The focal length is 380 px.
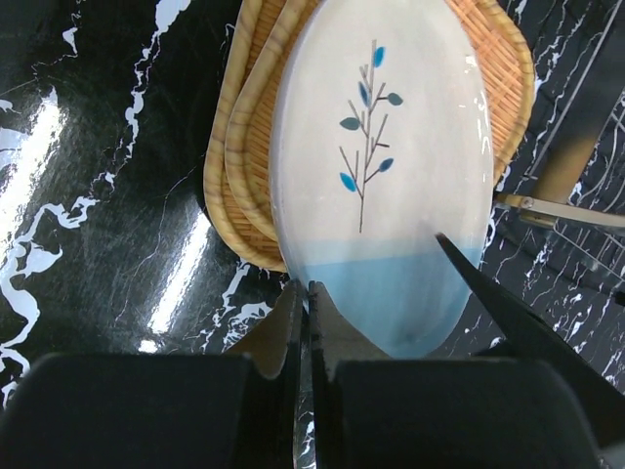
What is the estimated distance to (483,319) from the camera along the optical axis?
0.40m

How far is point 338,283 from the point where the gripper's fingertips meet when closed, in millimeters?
28

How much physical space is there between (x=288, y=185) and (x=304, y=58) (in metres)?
0.05

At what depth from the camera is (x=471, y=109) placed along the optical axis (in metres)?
0.22

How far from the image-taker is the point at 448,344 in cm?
38.8

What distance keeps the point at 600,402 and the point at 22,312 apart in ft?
0.94

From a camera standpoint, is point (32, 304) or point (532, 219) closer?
point (32, 304)

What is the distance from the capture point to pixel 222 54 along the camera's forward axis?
0.730ft

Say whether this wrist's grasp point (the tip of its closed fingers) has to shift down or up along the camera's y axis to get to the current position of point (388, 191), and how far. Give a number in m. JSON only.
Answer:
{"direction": "up", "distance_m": 0.043}

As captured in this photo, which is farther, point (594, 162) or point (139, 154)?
point (594, 162)

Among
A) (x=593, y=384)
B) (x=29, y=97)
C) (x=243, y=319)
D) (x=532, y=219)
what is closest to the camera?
(x=593, y=384)

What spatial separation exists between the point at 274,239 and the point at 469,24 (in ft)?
0.63

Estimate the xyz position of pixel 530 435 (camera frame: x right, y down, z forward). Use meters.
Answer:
(0.017, 0.016, 0.030)

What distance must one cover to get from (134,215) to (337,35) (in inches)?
6.01

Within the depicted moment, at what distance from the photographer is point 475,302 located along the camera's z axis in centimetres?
38.8

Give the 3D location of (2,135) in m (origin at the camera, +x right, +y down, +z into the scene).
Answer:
(-0.156, -0.052, 0.189)

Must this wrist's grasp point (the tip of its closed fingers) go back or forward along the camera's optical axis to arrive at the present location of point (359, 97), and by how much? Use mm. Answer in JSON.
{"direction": "forward", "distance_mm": 21}

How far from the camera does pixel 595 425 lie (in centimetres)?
13.9

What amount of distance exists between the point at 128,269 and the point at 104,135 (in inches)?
3.15

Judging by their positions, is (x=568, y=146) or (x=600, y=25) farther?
(x=600, y=25)

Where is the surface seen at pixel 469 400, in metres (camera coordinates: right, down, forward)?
(0.013, 0.014, 0.032)

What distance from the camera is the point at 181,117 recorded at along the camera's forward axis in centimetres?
22.2

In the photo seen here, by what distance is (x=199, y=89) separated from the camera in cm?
22.2

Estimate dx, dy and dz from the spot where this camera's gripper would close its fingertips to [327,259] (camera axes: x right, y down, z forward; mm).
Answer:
(8, -10, 19)

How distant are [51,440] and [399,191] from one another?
18.0 cm

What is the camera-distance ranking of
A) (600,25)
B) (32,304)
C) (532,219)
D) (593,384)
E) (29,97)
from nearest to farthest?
(593,384) < (29,97) < (32,304) < (532,219) < (600,25)

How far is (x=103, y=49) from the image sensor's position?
0.20 metres
